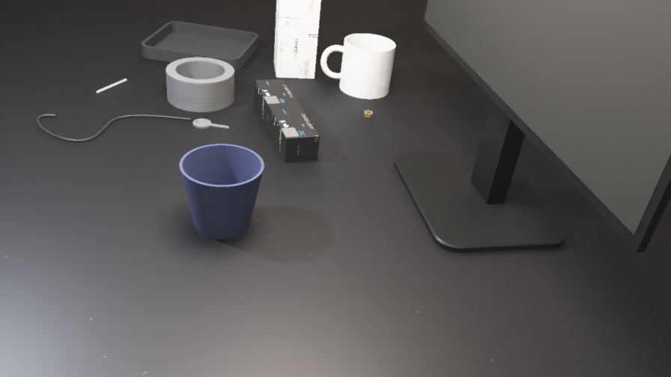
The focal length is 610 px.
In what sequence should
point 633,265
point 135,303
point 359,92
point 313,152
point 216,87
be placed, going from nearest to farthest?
point 135,303, point 633,265, point 313,152, point 216,87, point 359,92

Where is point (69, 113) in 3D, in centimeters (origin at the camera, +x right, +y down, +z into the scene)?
(-39.0, -11.0, 89.6)

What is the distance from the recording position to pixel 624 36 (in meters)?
0.506

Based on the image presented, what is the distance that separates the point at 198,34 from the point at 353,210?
640mm

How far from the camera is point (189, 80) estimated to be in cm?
91.9

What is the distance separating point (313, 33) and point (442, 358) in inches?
25.80

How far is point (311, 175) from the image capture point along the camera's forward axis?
81.6 cm

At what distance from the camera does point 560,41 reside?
0.595 m

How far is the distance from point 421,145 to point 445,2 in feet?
0.682

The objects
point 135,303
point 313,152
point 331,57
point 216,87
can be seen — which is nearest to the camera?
point 135,303

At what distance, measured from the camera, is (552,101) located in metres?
0.611

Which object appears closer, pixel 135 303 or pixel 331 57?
pixel 135 303

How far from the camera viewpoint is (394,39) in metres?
1.321

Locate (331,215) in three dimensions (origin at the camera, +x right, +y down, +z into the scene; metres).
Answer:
(-0.005, 0.033, 0.742)

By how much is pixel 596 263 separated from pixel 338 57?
0.661m

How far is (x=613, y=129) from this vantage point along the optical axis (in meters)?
0.522

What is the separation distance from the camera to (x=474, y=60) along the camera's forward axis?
2.563 feet

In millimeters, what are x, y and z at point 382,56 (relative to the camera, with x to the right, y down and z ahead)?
(77, -218, 1007)

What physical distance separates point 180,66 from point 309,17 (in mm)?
233

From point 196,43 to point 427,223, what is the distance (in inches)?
26.08

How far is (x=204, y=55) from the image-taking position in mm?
1077

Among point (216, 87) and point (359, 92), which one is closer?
point (216, 87)

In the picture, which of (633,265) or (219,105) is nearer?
(633,265)
